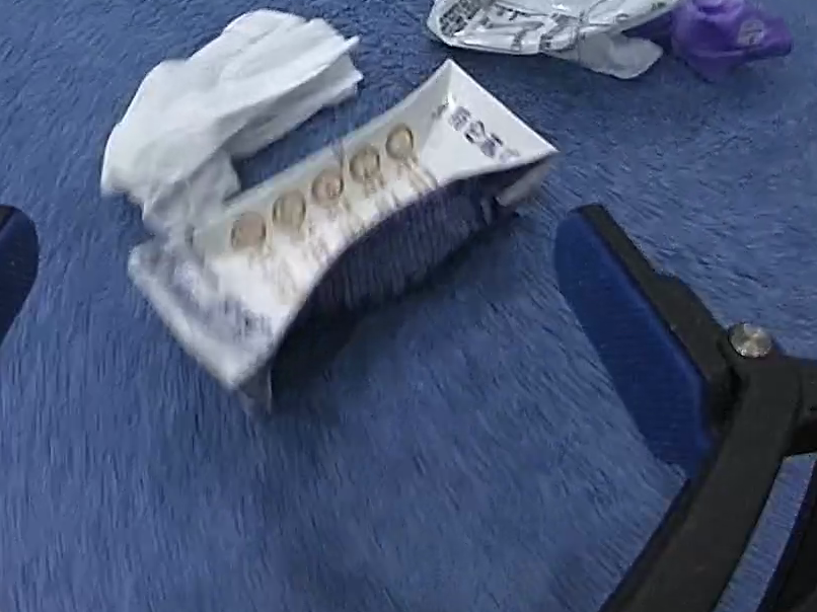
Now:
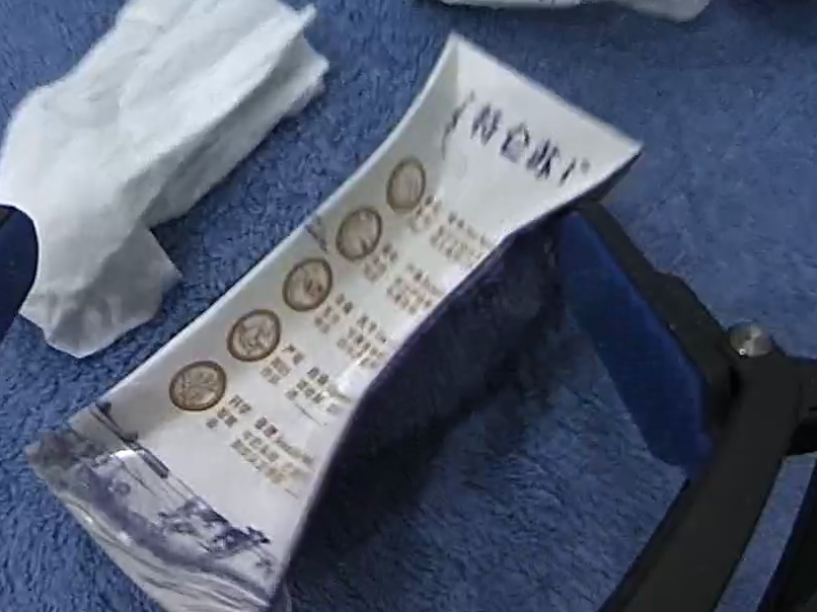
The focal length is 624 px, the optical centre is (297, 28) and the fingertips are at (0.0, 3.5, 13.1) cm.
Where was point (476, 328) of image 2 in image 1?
[424, 231]
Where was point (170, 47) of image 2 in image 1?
[258, 50]
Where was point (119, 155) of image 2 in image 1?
[215, 104]
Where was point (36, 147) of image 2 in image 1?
[160, 94]
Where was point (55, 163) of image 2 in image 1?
[171, 105]
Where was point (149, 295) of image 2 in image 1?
[219, 194]
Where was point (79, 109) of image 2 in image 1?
[192, 77]
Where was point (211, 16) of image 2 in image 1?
[288, 35]
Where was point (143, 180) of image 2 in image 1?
[229, 120]
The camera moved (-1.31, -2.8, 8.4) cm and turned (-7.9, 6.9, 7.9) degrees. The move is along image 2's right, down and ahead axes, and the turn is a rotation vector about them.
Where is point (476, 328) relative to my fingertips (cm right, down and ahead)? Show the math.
In image 1: (424, 231)
Lens distortion: too large to triangulate
Estimated depth: about 12.5 cm
Right of the camera: about 4.0 cm
Down from the camera: about 6.8 cm
Offset = (right, down, depth) - fingertips = (4.0, 6.8, 12.5) - (0.0, 3.5, 13.1) = (4.0, 3.3, -0.6) cm
Would closing now pinch that exact spot? no
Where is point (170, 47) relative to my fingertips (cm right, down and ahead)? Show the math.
In image 1: (258, 50)
Lens distortion: small
Corrected for the turn = (258, 50) rotated by (7.9, -6.9, -7.9) degrees = (179, -26)
Shift in y = -26 - 47 = -73 px
Pixels from centre = -26 - 28 = -54 px
Depth = (focal length * move down - pixels from centre * move ahead) / shift = (624 * (-2.8) - (-54) * 8.4) / (-73) = (-1747.2 - (-453.6)) / (-73) = -1293.6 / (-73) = 17.7 cm
Right of the camera = (x - centre x) * depth / focal length = (170 - 297) * 17.7 / 624 = -3.6 cm
Down from the camera = (y - centre y) * depth / focal length = (47 - 28) * 17.7 / 624 = 0.5 cm
Offset = (right, down, depth) - fingertips = (-3.6, 0.5, 17.7) - (0.0, 3.5, 13.1) = (-3.6, -3.0, 4.6) cm
Would closing now pinch that exact spot? no
